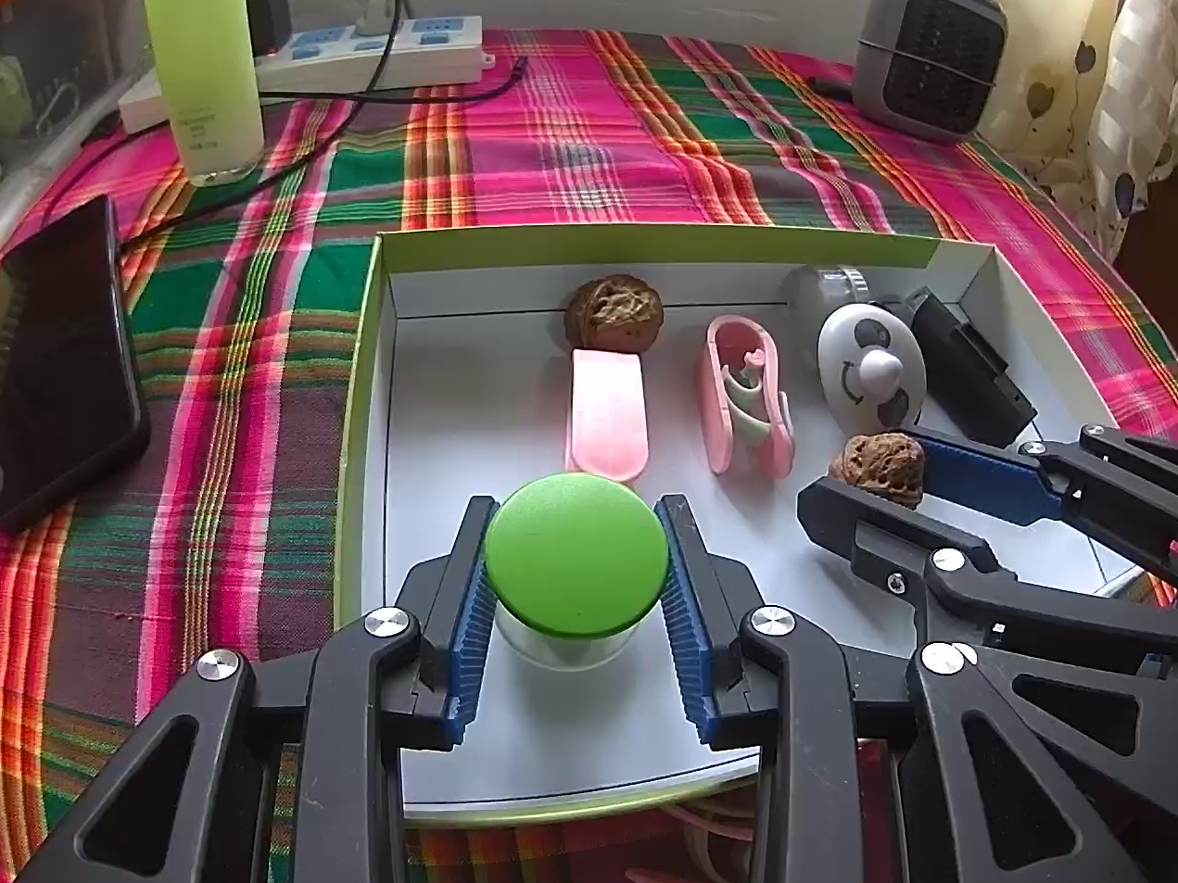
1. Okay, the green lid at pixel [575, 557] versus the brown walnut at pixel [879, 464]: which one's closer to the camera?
the green lid
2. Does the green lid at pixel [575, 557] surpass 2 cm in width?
yes
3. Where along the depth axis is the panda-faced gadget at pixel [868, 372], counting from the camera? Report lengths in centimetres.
15.2 cm
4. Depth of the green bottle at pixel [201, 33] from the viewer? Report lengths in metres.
0.176 m
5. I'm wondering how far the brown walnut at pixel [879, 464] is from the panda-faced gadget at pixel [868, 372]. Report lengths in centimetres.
3.5 cm
